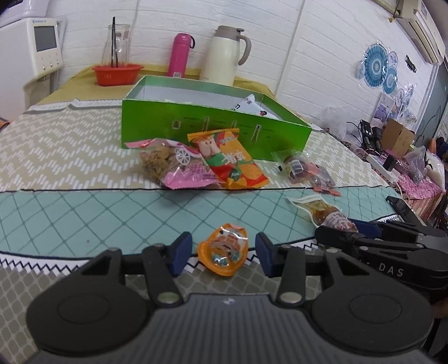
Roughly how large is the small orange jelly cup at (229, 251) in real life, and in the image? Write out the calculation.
Real size ≈ 3.5 cm
Edge pixels: (211, 233), (242, 265)
Size in pixels = √((242 - 211)² + (265 - 233)²) = 45 px
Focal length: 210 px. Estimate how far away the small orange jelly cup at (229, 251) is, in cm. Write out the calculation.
Depth = focal length · real size / size in pixels = 210 · 3.5 / 45 = 16.3 cm
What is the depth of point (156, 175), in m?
0.21
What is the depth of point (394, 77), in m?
1.03
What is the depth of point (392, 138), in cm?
117.5
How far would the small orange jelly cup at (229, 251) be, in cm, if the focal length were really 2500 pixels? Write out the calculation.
Depth = focal length · real size / size in pixels = 2500 · 3.5 / 45 = 194.4 cm
